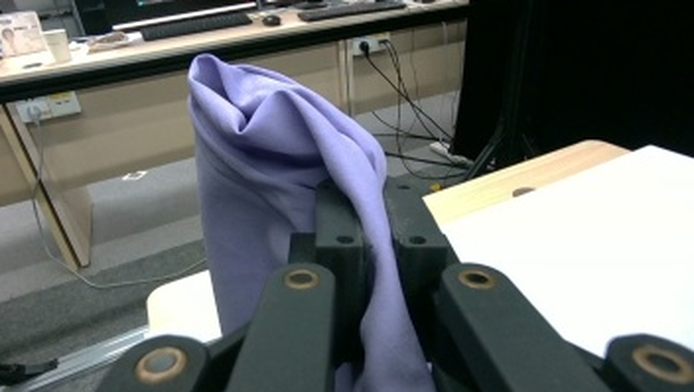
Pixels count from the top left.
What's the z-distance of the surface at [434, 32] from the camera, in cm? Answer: 184
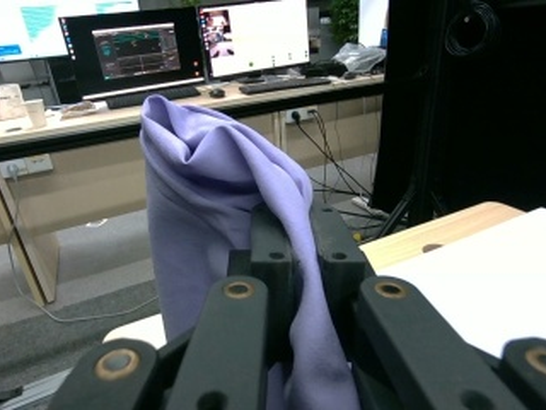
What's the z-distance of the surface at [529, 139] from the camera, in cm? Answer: 123
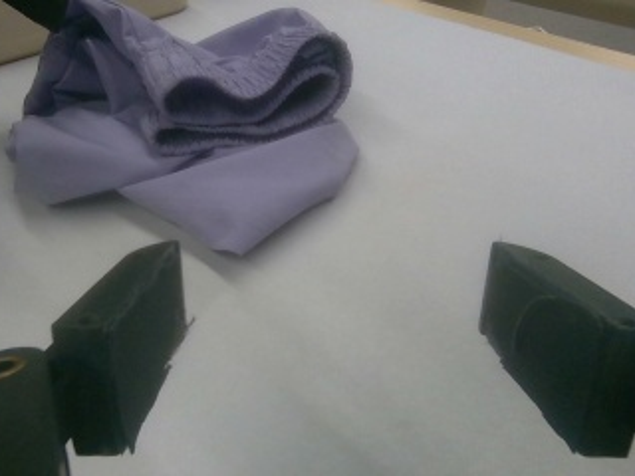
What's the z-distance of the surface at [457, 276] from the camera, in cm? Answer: 21
